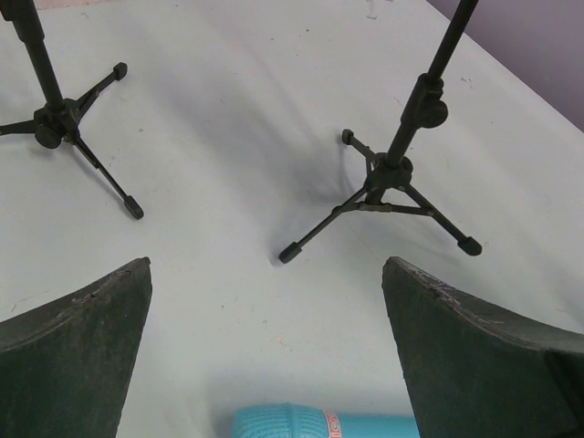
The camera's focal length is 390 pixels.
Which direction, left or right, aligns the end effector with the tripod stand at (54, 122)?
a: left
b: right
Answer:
a
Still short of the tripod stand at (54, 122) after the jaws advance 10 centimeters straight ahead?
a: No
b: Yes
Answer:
b
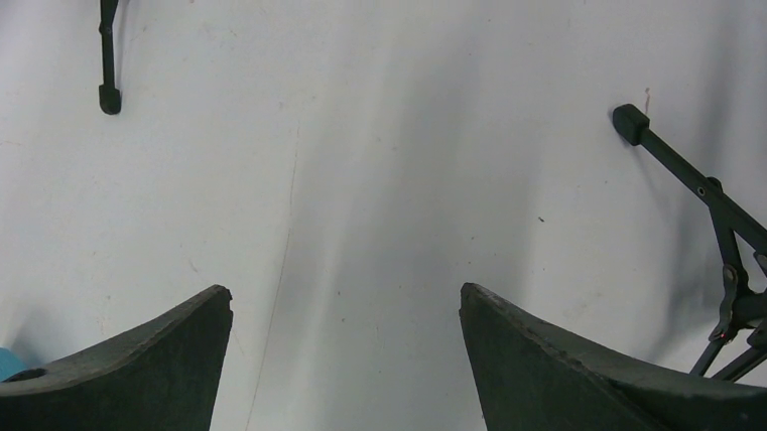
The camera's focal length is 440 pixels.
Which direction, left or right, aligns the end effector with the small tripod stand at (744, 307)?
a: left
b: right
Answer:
b
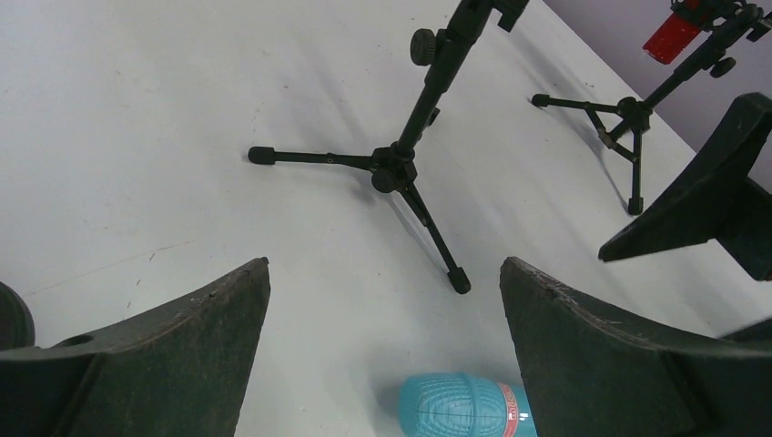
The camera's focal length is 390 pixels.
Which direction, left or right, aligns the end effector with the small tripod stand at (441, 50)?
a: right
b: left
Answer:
a
